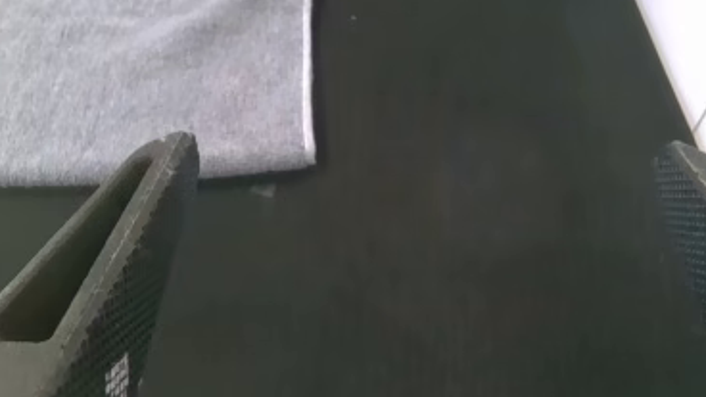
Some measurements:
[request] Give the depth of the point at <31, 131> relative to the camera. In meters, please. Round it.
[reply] 0.41 m.
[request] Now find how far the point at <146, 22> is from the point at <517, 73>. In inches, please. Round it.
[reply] 11 in.
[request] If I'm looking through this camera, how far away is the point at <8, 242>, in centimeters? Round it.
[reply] 37 cm.
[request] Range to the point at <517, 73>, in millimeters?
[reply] 464 mm.
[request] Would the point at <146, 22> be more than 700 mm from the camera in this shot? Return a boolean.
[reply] False
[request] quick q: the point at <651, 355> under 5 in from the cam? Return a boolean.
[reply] False
